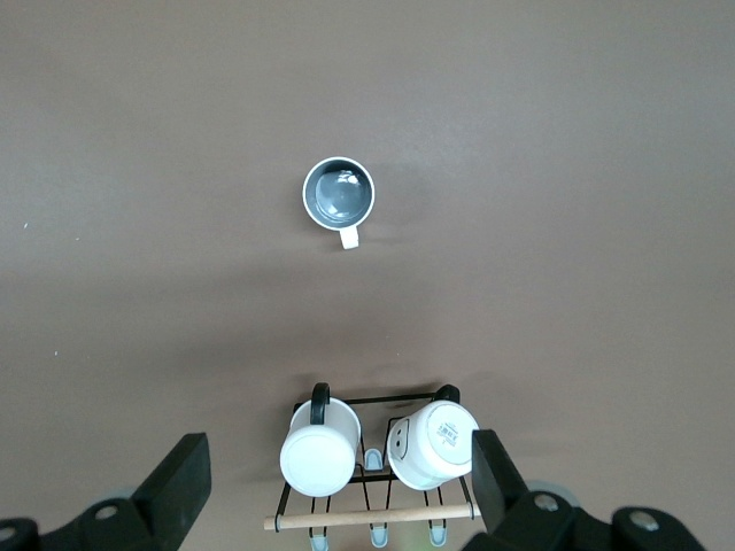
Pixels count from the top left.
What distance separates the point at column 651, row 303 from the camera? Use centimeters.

Approx. 62.2cm

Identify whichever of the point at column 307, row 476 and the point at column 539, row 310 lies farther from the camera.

The point at column 539, row 310

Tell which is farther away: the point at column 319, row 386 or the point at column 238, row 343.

The point at column 238, row 343

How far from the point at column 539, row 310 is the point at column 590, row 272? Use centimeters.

Approx. 8.8cm

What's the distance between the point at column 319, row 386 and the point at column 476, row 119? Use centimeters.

Approx. 39.6cm

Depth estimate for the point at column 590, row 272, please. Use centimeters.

Approx. 61.5cm

